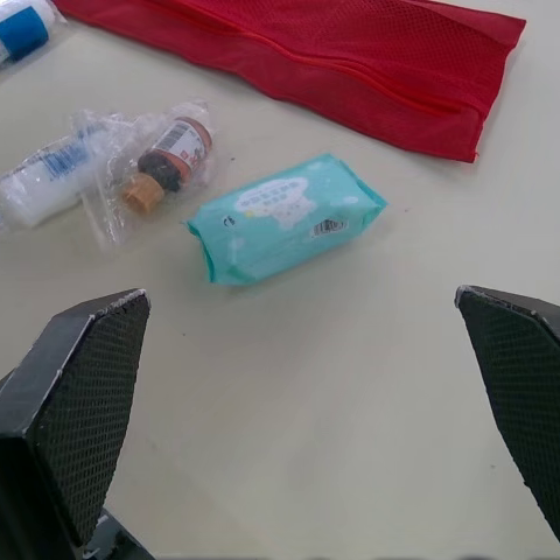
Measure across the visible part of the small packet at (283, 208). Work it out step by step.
Real size ≈ 4.6 cm
Edge pixels: (270, 176), (306, 260)
Size in the image = √((306 - 270)² + (260 - 176)²) = 91 px
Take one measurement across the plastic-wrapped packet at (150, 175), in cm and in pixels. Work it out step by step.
Real size ≈ 7.6 cm
Edge pixels: (83, 193), (211, 159)
Size in the image = √((211 - 83)² + (193 - 159)²) = 132 px
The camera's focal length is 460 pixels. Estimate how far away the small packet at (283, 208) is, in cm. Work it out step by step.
Distance from the camera = focal length · real size / size in the image = 460 · 4.6 / 91 = 23.3 cm
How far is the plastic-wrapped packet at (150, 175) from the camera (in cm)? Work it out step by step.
Distance from the camera = focal length · real size / size in the image = 460 · 7.6 / 132 = 26.5 cm
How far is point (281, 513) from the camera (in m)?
0.176
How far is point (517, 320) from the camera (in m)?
0.078
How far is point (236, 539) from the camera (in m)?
0.171
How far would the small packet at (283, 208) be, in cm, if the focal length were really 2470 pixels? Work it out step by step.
Distance from the camera = focal length · real size / size in the image = 2470 · 4.6 / 91 = 124.9 cm
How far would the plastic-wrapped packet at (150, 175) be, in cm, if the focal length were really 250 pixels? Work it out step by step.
Distance from the camera = focal length · real size / size in the image = 250 · 7.6 / 132 = 14.4 cm
